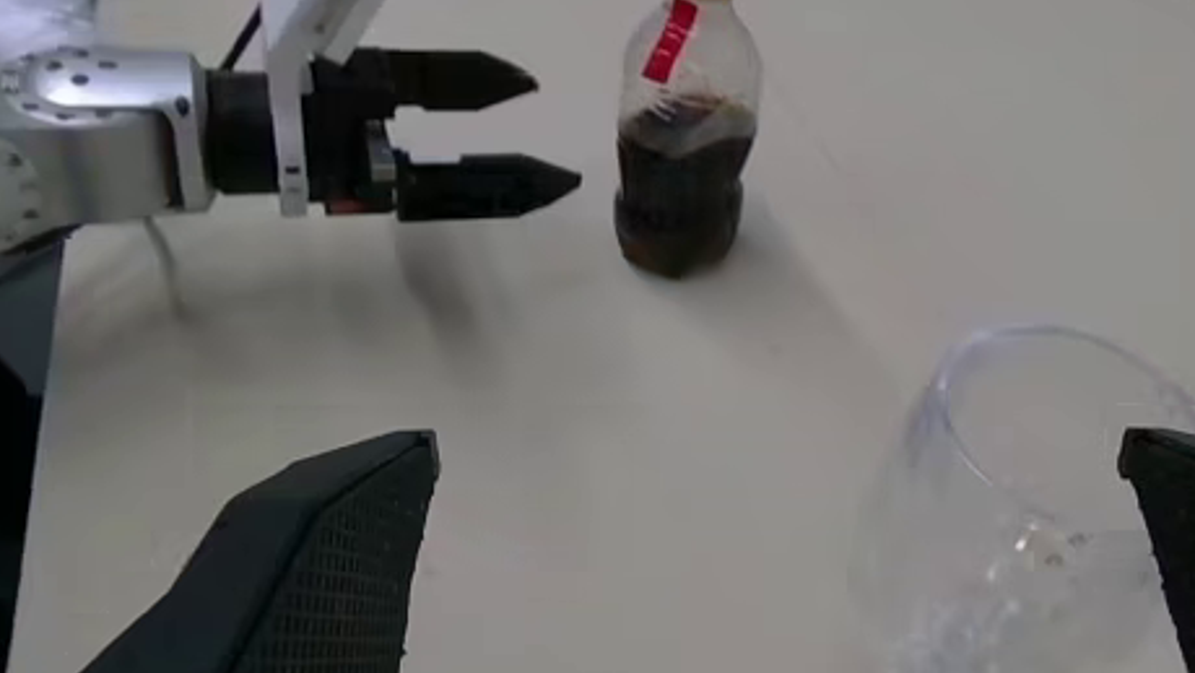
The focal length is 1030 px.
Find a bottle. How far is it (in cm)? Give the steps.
Location: (687, 123)
Edge pixels: (623, 100), (757, 112)
Apparent span = sqrt((757 - 623)^2 + (112 - 100)^2) = 135 px
Actual span: about 5.9 cm
Depth = focal length * actual span / apparent span = 1030 * 5.9 / 135 = 45.0 cm
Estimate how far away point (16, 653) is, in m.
0.337
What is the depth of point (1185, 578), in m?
0.091
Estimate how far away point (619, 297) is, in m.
0.477
